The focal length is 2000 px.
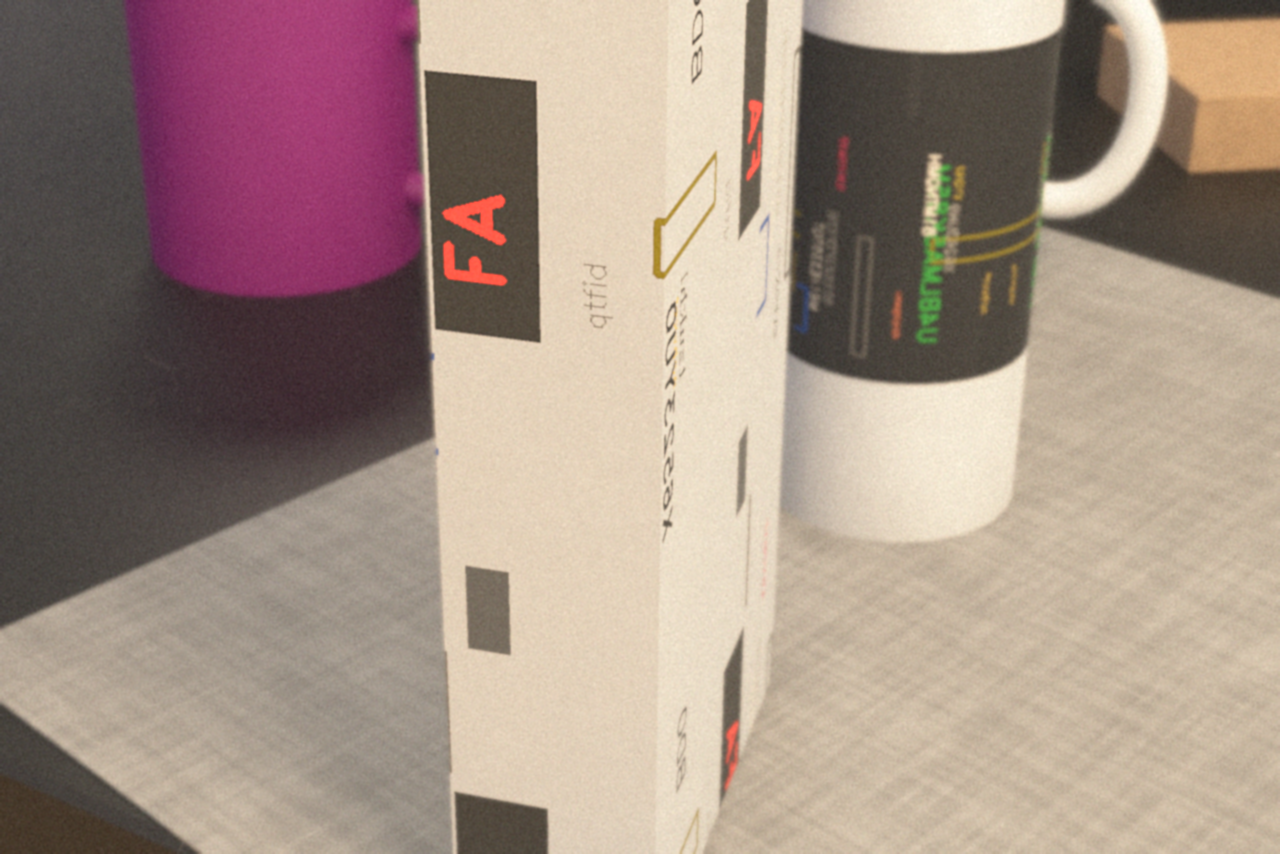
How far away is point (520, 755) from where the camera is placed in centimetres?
31.7

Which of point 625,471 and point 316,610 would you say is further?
point 316,610

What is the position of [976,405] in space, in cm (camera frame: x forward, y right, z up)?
(44.7, 7.5, 0.5)

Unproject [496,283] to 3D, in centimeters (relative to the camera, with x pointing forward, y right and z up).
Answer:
(28.1, -2.0, 2.0)

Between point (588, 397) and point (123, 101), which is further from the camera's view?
point (123, 101)

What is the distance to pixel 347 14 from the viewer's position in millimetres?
553

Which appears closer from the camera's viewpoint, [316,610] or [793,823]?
[793,823]

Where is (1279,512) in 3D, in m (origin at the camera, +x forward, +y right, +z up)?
(0.472, 0.151, -0.020)

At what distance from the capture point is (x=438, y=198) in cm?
27.7

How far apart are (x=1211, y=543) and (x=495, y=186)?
24.6cm

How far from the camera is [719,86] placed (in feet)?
0.952

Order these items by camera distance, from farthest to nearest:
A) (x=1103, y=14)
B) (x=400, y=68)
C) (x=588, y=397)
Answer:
(x=1103, y=14) → (x=400, y=68) → (x=588, y=397)

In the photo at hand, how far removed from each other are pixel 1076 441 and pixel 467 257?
0.261 m

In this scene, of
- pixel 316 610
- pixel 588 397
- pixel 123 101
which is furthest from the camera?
pixel 123 101

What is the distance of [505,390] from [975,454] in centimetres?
19.1

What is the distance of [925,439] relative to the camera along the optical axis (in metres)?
0.446

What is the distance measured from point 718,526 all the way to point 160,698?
134 mm

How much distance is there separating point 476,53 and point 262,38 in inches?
11.69

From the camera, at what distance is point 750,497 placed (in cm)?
35.8

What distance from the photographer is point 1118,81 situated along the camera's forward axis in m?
0.733

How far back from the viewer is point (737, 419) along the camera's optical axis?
337 mm

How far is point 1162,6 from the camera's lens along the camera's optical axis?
34.14 inches

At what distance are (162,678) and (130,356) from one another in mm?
159
